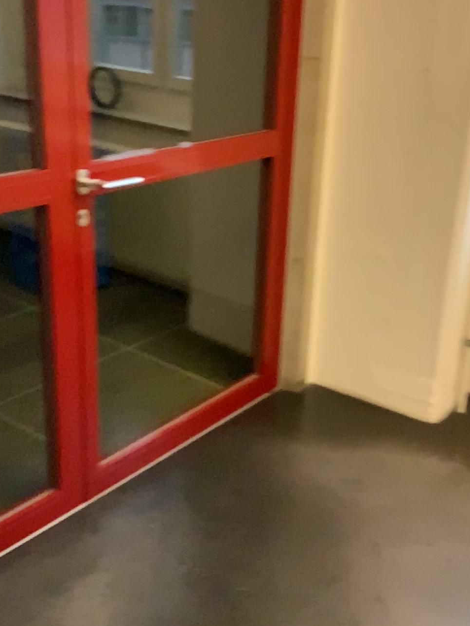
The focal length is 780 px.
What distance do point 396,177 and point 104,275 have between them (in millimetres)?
1948

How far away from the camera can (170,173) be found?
92.9 inches

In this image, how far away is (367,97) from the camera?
2786mm

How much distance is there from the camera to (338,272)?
10.2ft

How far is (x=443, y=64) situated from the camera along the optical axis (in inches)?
102

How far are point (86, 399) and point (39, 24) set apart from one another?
109cm

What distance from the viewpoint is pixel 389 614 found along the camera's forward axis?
2.14 m

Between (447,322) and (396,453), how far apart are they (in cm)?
53

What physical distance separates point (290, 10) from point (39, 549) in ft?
6.38

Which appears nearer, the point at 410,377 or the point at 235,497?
the point at 235,497

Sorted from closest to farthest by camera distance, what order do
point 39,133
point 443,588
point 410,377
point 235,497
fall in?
point 39,133 → point 443,588 → point 235,497 → point 410,377

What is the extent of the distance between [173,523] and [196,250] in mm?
1543

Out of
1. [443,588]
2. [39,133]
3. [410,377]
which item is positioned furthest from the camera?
[410,377]

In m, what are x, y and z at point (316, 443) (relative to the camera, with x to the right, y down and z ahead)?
(0.30, 0.49, 2.93)

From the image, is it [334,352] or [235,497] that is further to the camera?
[334,352]

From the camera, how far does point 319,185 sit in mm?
2978

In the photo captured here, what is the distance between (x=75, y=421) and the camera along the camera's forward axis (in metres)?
2.41

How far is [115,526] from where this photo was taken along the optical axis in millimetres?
2435

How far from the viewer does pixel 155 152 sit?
245 cm

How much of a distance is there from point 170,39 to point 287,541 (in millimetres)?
2502

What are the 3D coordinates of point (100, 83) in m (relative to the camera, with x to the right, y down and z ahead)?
(-0.70, -1.20, 4.03)

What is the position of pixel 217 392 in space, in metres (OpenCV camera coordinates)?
(-0.07, 0.32, 3.17)
